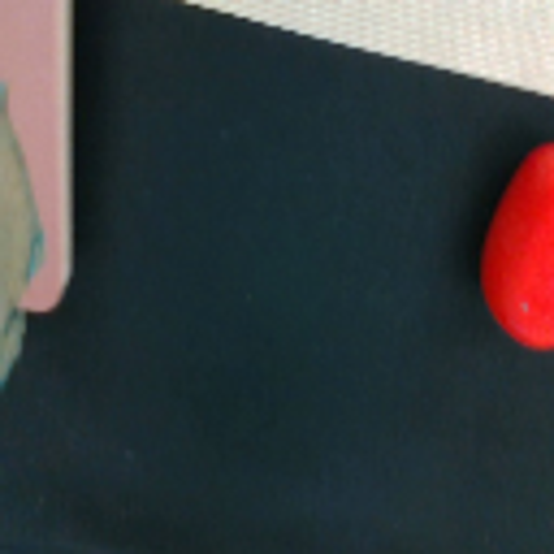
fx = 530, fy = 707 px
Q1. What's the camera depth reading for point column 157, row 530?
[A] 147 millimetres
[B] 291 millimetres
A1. B

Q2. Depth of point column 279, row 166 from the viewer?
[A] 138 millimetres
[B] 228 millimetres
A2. B

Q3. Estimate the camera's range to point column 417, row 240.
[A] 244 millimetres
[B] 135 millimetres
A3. A

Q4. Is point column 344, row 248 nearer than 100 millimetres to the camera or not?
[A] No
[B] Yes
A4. A

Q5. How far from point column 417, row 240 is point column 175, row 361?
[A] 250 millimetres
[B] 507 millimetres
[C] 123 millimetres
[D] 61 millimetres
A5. C

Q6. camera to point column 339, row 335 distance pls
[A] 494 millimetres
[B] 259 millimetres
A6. B

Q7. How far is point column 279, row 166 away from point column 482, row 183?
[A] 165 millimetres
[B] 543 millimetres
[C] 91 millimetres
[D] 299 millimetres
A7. C

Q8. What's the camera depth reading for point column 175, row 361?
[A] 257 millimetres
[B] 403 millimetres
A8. A

